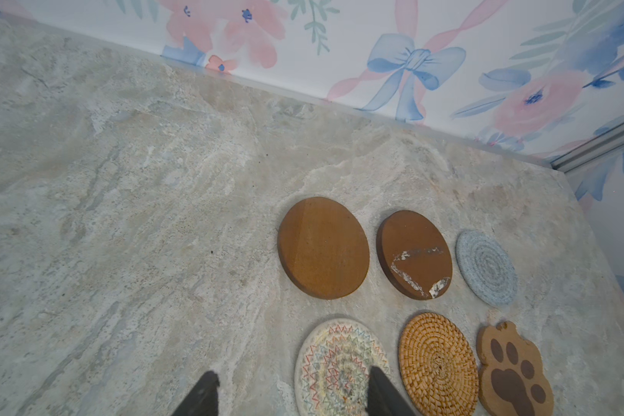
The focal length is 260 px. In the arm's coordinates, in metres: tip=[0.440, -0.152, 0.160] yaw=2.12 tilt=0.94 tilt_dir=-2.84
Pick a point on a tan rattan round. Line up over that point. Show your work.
Tan rattan round: at (438, 369)
Where the gripper would land: (231, 374)
Gap right in the picture ~ 0.224 m
Gap up in the picture ~ 0.000 m
Picture right, in the arm's axes = (cos(yaw), sin(yaw)) = (cos(2.12), sin(2.12)) = (-0.522, 0.853)
Picture up, in the arm's axes = (-sin(yaw), cos(yaw)) = (-0.853, -0.522)
Move = gap right * picture right + gap up * picture up = 0.224 * (-0.522, 0.853) + 0.000 * (-0.853, -0.522) = (-0.117, 0.191) m
Goal = tip + move = (0.440, -0.152) + (-0.117, 0.191) = (0.323, 0.039) m
Distance to move = sqrt((-0.117)**2 + 0.191**2) = 0.224 m
Lined up to begin with (within 0.02 m)? 0.224 >= 0.02, so no
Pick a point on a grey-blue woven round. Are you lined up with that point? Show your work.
Grey-blue woven round: at (484, 262)
Where the gripper would land: (231, 374)
Gap right in the picture ~ 0.343 m
Gap up in the picture ~ 0.126 m
Picture right, in the arm's axes = (cos(yaw), sin(yaw)) = (cos(2.12), sin(2.12)) = (-0.522, 0.853)
Picture up, in the arm's axes = (-sin(yaw), cos(yaw)) = (-0.853, -0.522)
Move = gap right * picture right + gap up * picture up = 0.343 * (-0.522, 0.853) + 0.126 * (-0.853, -0.522) = (-0.287, 0.227) m
Goal = tip + move = (0.440, -0.152) + (-0.287, 0.227) = (0.153, 0.075) m
Distance to move = sqrt((-0.287)**2 + 0.227**2) = 0.366 m
Lined up (within 0.02 m)? 0.366 >= 0.02, so no
